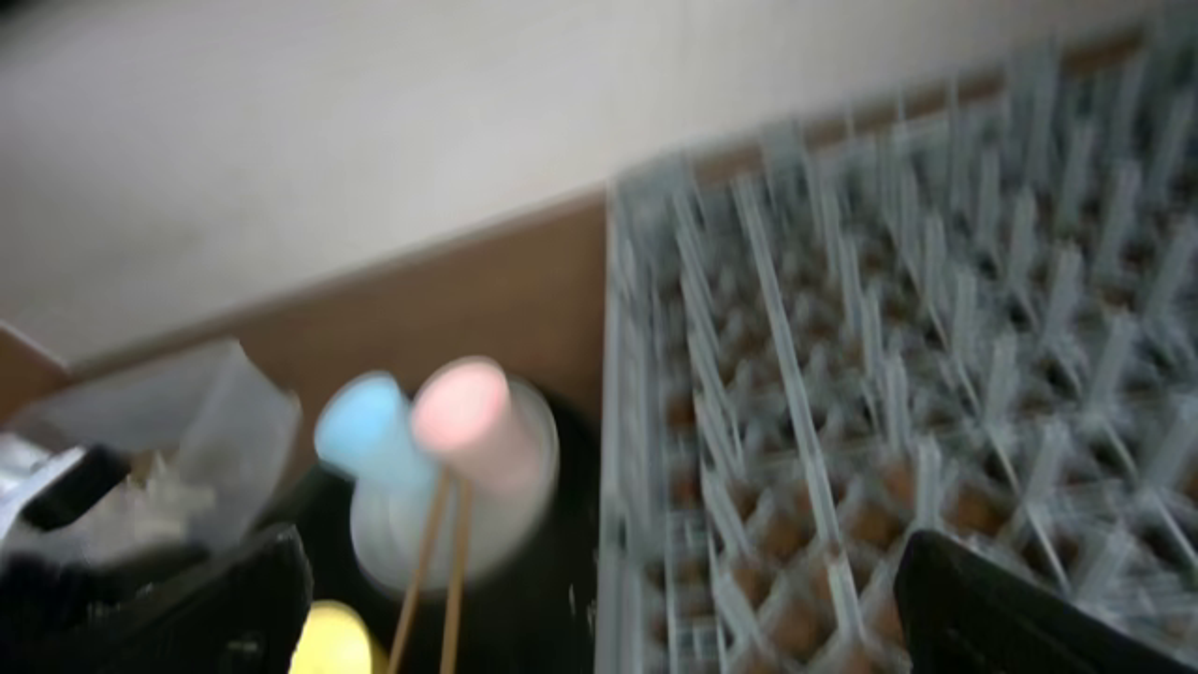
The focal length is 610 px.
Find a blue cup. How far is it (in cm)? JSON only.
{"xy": [367, 448], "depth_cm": 44.5}
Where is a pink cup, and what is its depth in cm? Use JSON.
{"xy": [472, 431], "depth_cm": 41.7}
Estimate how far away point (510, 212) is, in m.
0.767
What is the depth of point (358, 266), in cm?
83.0
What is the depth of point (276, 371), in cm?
73.1
